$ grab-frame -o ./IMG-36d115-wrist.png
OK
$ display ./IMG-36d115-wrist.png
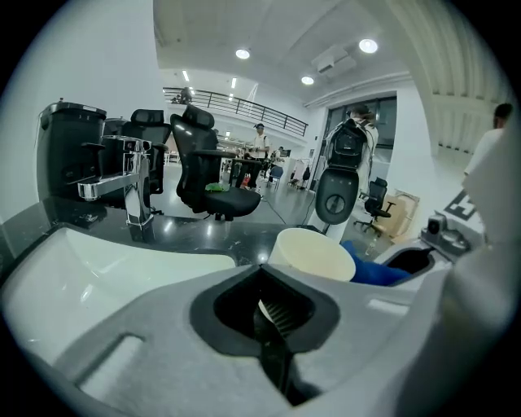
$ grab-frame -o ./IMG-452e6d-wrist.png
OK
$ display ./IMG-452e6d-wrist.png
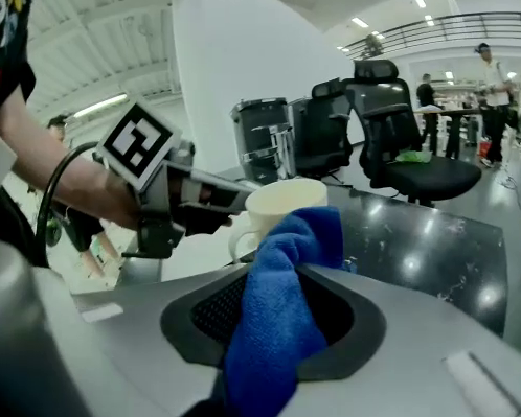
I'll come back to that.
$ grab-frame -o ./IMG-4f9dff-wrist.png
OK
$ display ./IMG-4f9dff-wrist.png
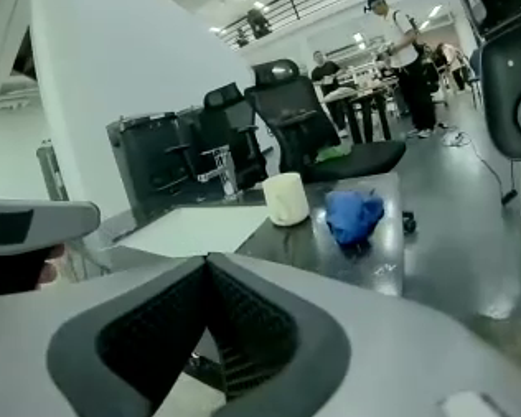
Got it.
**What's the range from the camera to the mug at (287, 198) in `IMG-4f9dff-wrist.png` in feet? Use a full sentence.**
The camera's distance to the mug at (287, 198) in `IMG-4f9dff-wrist.png` comes out to 1.7 feet.

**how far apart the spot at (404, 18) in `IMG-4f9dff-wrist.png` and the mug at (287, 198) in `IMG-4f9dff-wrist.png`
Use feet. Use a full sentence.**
Between the spot at (404, 18) in `IMG-4f9dff-wrist.png` and the mug at (287, 198) in `IMG-4f9dff-wrist.png`, the distance is 10.0 feet.

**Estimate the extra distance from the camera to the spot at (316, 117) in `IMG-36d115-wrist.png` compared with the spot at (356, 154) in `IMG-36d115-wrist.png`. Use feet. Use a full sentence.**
Depth-wise, the spot at (316, 117) in `IMG-36d115-wrist.png` exceeds the spot at (356, 154) in `IMG-36d115-wrist.png` by 14.0 feet.

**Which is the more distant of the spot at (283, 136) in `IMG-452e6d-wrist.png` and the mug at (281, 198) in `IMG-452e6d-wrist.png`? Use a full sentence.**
When the spot at (283, 136) in `IMG-452e6d-wrist.png` and the mug at (281, 198) in `IMG-452e6d-wrist.png` are compared by camera distance, the farther is the spot at (283, 136) in `IMG-452e6d-wrist.png`.

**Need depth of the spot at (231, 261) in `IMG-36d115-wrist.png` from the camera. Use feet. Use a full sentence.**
From the lens, the spot at (231, 261) in `IMG-36d115-wrist.png` is about 0.7 feet away.

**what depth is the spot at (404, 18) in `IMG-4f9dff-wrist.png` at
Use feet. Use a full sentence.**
The distance from the camera to the spot at (404, 18) in `IMG-4f9dff-wrist.png` is 7.1 feet.

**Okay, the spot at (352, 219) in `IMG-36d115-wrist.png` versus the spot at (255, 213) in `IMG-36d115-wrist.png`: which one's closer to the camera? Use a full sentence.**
Comparing the spot at (352, 219) in `IMG-36d115-wrist.png` and the spot at (255, 213) in `IMG-36d115-wrist.png`, the smaller distance from the camera belongs to the spot at (255, 213) in `IMG-36d115-wrist.png`.

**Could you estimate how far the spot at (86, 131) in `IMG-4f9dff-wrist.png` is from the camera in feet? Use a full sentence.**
The estimated depth of the spot at (86, 131) in `IMG-4f9dff-wrist.png` from the camera is 3.7 feet.

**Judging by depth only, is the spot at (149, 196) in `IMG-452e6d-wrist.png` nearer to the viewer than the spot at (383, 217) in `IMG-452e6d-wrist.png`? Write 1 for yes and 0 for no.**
1

